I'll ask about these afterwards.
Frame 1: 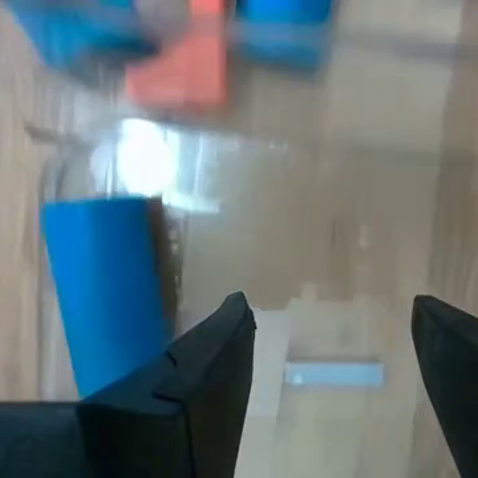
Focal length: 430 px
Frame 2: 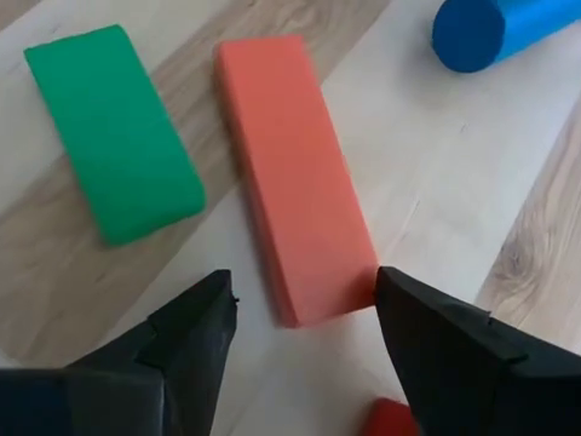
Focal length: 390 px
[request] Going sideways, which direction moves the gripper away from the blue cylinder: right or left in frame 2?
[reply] left
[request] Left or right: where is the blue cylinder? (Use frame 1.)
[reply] left
